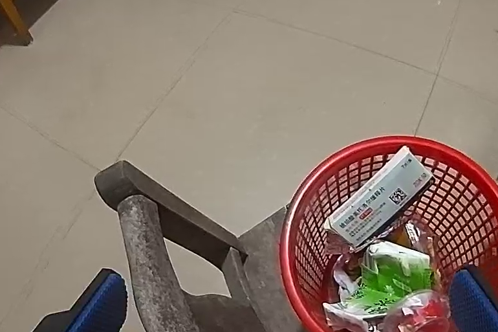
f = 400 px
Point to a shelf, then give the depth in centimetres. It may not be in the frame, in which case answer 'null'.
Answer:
null
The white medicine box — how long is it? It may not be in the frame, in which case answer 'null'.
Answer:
10.4 centimetres
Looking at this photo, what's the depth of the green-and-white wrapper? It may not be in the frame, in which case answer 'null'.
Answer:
36.5 centimetres
